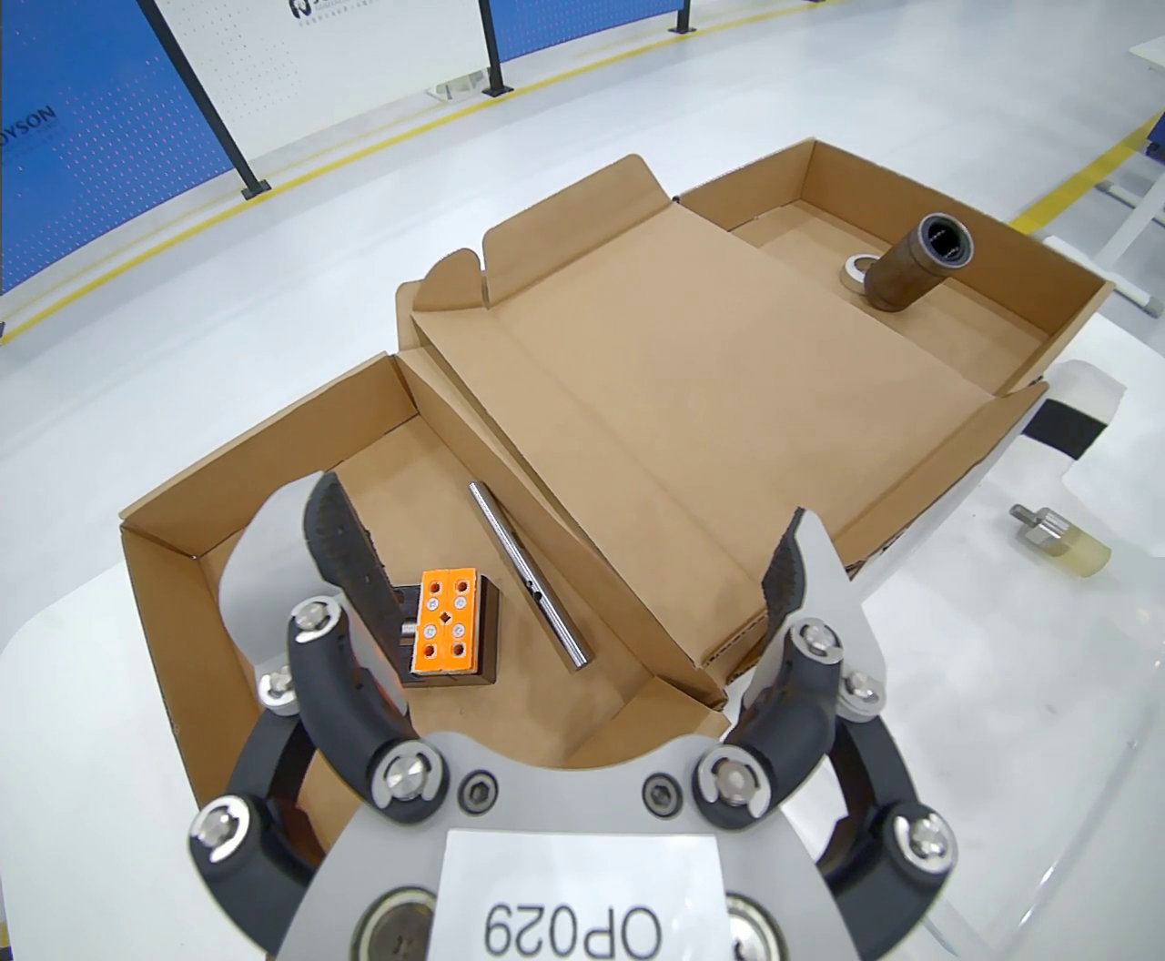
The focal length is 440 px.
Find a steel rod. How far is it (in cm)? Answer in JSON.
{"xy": [531, 573], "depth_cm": 28.7}
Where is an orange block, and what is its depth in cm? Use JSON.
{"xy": [445, 622], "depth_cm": 23.7}
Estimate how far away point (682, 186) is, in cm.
184.6
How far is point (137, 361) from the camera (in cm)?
154.5
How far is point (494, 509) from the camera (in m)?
0.315
